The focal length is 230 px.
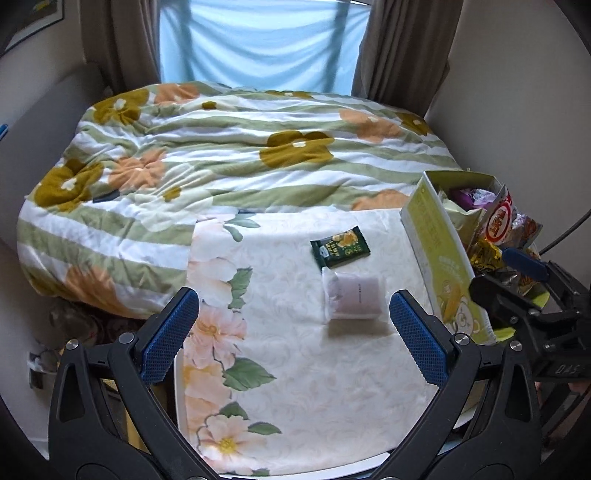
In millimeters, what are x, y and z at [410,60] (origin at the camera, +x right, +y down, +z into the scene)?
(724, -1048, 1026)

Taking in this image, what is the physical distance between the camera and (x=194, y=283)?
32.0 centimetres

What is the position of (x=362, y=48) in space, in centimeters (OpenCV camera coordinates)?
(38.6, -103.3, 99.3)

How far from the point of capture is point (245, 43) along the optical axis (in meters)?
1.033

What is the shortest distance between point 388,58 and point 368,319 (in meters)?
1.401

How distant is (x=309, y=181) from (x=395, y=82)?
3.584ft

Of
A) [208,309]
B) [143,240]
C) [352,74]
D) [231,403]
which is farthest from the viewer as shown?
[352,74]

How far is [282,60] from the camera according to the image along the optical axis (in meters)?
1.158

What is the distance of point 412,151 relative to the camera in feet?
3.000

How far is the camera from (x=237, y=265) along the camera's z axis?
0.348 m

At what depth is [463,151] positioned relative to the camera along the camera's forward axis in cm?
99.5

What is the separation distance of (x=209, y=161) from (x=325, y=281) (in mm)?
618

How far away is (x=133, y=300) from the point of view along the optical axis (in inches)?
19.60

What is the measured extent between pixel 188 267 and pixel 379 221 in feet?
1.179

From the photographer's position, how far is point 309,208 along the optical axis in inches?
26.49

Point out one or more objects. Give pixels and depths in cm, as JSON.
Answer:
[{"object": "cloth", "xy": [314, 387], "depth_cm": 25.4}]

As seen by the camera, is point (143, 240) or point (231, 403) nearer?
point (231, 403)

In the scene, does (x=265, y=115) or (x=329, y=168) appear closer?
(x=329, y=168)
